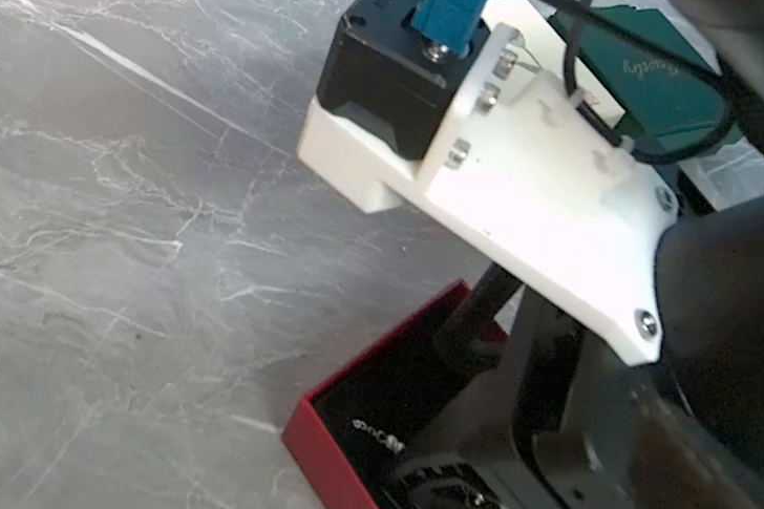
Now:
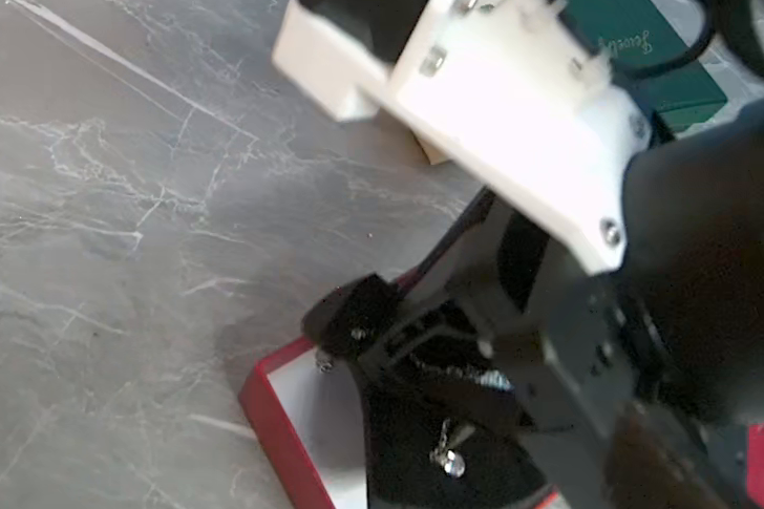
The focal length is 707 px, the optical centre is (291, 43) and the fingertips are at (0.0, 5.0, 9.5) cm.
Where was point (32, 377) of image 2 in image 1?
[77, 375]
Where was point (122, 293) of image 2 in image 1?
[163, 298]
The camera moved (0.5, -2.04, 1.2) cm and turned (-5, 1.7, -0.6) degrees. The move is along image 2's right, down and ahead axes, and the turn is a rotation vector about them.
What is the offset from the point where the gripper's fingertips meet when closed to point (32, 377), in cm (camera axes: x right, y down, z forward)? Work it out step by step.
Same point in image 1: (77, 375)
Lens distortion: small
Without the rotation = (77, 375) rotated by (5, -1.7, 0.6) degrees = (59, 303)
Shift in y = 303 - 377 = -74 px
Pixels from centre = 303 - 43 = 260 px
Depth = (focal length * move down - pixels from centre * move ahead) / shift = (707 * (-2.04) - 260 * 1.2) / (-74) = (-1442.28 - 312) / (-74) = -1754.28 / (-74) = 23.7 cm
Right of the camera: about -8.7 cm
Down from the camera: about 10.4 cm
From the fingertips = (right, down, depth) - fingertips = (-8.7, 10.4, 23.7) - (0.0, 5.0, 9.5) = (-8.7, 5.4, 14.2) cm
Between the fingers? no
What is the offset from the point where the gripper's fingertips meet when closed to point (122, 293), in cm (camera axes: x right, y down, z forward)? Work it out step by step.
Same point in image 1: (163, 298)
Lens distortion: small
Without the rotation = (163, 298) rotated by (5, -1.7, 0.6) degrees = (143, 230)
Shift in y = 230 - 293 = -63 px
Pixels from centre = 230 - 43 = 187 px
Depth = (focal length * move down - pixels from centre * move ahead) / shift = (707 * (-2.04) - 187 * 1.2) / (-63) = (-1442.28 - 224.4) / (-63) = -1666.68 / (-63) = 26.5 cm
Right of the camera: about -6.3 cm
Down from the camera: about 8.8 cm
From the fingertips = (right, down, depth) - fingertips = (-6.3, 8.8, 26.5) - (0.0, 5.0, 9.5) = (-6.3, 3.8, 17.0) cm
Between the fingers? no
